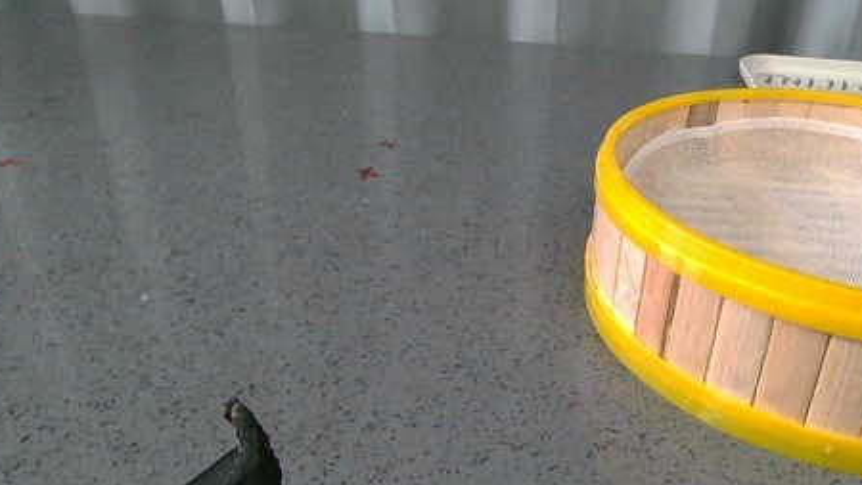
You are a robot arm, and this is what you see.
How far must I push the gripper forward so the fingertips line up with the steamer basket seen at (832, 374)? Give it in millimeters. 119 millimeters in the pointing direction.
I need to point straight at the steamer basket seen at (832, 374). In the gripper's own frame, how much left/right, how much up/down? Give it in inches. It's 3.5 inches right and 2.8 inches down in the gripper's frame.
